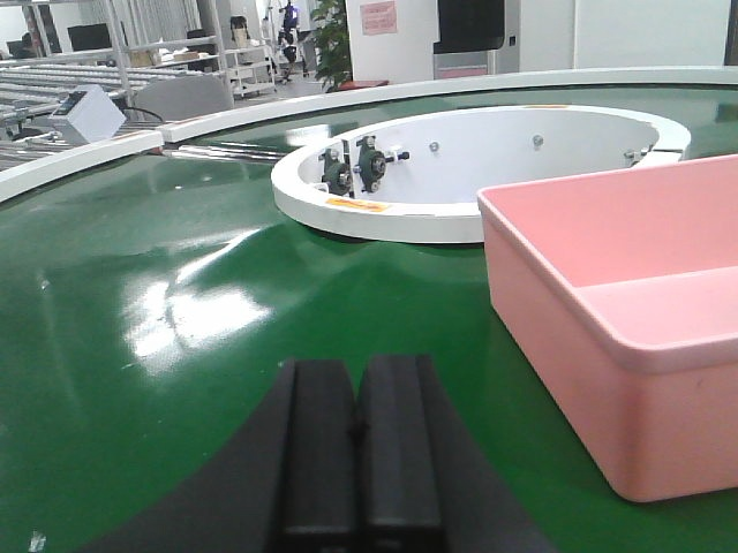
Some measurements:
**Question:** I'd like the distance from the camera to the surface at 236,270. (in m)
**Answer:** Somewhere near 0.609 meters.

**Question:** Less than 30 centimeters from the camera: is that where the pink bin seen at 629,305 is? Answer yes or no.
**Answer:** No

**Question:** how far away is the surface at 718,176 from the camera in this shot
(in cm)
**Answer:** It's 46.5 centimeters away.

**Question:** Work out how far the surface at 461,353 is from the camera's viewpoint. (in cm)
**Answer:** 42.2 centimeters or so.

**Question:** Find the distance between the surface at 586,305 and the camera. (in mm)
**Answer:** Around 279 millimeters.

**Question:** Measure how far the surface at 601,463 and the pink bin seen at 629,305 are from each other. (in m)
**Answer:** Roughly 0.187 meters in a straight line.

